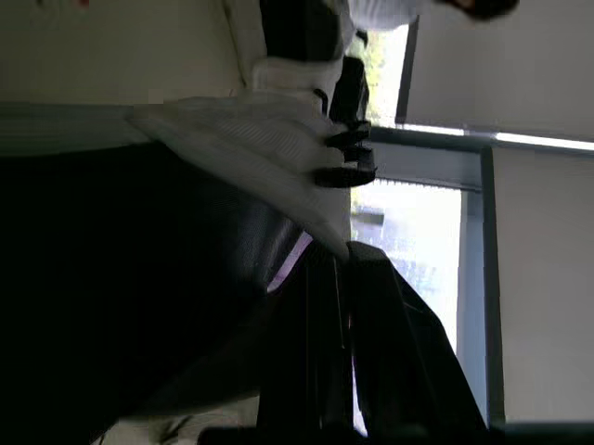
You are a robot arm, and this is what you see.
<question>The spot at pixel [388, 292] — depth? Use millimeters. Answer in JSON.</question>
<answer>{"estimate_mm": 70}</answer>
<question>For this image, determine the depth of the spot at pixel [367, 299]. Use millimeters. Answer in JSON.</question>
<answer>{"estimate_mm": 70}</answer>
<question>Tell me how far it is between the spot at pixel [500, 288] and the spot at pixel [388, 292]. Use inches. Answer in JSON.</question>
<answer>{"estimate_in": 35.6}</answer>
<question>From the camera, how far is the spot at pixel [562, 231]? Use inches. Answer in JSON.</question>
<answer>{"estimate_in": 34.3}</answer>
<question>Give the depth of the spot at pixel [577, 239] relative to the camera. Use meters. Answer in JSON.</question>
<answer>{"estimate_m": 0.856}</answer>
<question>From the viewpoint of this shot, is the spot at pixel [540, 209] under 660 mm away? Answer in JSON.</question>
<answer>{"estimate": false}</answer>
